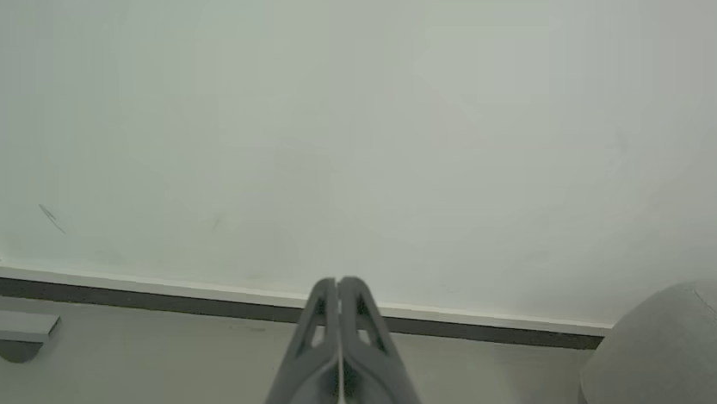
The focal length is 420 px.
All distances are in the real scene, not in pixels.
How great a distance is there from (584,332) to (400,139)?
594 mm

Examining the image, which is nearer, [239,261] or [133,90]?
[133,90]

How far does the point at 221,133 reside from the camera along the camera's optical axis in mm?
622

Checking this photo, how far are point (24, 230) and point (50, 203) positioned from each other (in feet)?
0.254

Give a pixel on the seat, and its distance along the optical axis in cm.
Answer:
[690,393], 47.5 cm

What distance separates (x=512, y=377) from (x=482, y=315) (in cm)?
13.0

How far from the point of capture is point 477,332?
2.795 feet

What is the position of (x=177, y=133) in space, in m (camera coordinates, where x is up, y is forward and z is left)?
(0.100, 0.614, 0.265)

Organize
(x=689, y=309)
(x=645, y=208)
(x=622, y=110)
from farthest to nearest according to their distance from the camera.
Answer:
(x=645, y=208)
(x=622, y=110)
(x=689, y=309)

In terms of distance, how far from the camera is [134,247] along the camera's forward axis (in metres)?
0.684

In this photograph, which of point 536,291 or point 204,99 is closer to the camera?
point 204,99

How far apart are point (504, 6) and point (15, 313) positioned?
824 millimetres

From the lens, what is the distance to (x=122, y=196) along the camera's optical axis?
64.3 centimetres

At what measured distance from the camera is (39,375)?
564 millimetres

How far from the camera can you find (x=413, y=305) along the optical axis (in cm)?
81.0

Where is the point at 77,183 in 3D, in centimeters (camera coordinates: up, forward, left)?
(3.0, 62.5, 43.7)

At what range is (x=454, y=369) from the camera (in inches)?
30.45

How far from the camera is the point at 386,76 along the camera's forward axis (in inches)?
24.39
